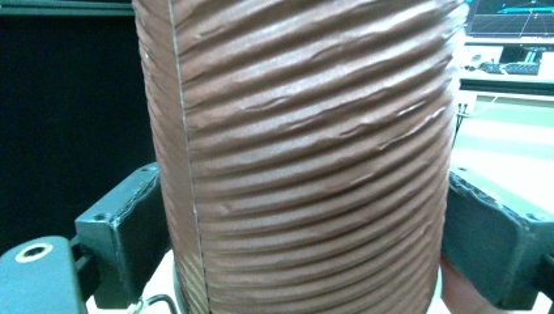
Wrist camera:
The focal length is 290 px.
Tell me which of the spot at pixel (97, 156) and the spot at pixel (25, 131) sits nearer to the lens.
The spot at pixel (25, 131) sits closer.
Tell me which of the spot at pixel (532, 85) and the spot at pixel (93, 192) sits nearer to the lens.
The spot at pixel (532, 85) sits closer.
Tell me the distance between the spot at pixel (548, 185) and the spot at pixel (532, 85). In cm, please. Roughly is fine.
~68cm
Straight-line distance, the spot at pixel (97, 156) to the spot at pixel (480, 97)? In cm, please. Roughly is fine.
The distance is about 154cm.
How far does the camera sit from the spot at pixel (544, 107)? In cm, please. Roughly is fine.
113cm or so.
